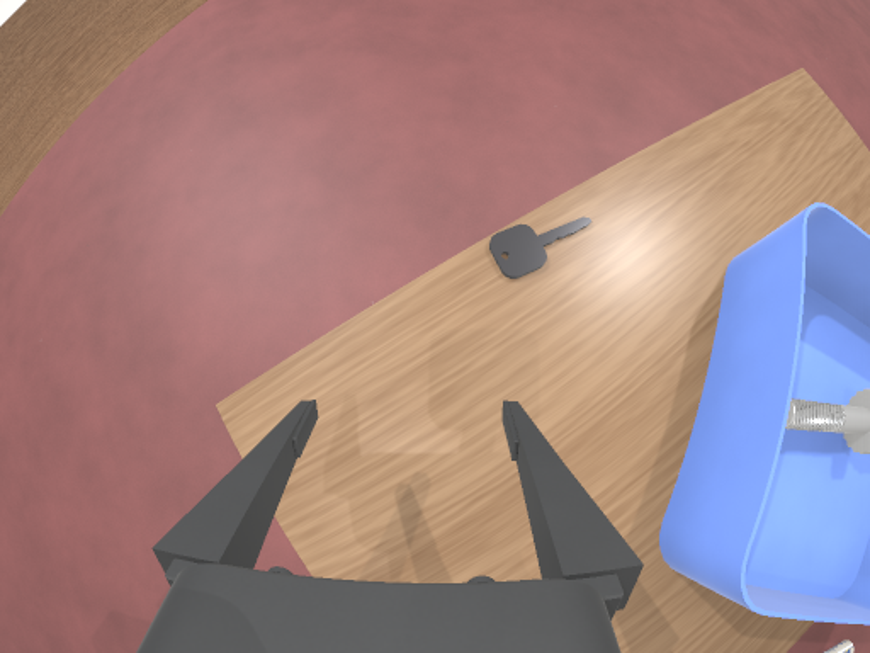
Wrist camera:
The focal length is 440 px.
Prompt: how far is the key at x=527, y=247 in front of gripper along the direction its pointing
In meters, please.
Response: roughly 0.083 m

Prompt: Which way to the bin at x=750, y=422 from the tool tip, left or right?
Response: right

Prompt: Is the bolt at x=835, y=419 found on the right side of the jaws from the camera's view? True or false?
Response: true

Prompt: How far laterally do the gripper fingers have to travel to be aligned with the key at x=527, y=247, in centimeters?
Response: right: 5.3 cm

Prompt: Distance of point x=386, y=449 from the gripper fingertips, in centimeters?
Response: roughly 5.5 cm

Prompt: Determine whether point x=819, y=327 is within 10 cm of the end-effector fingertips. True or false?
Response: false

